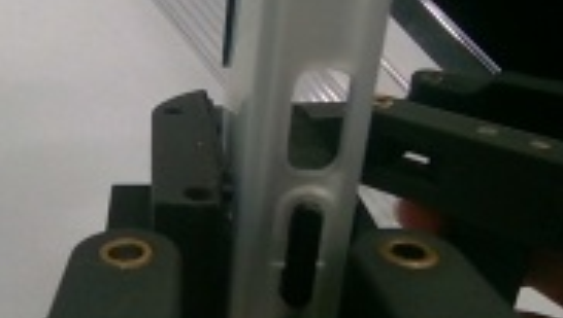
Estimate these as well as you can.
Checking: how far is the case at column 310, row 1 from my camera right now? Tell me briefly.
Approximately 73 millimetres.

Point column 363, row 57 or point column 143, row 54: which one is nearer the camera? Answer in a sentence.
Point column 363, row 57 is closer to the camera.

Does point column 264, row 35 appear closer to the camera than point column 81, row 106 in this picture? Answer yes or no.
Yes.

What's the depth to point column 171, row 66? Answer in a sentence.
The depth is 339 millimetres.

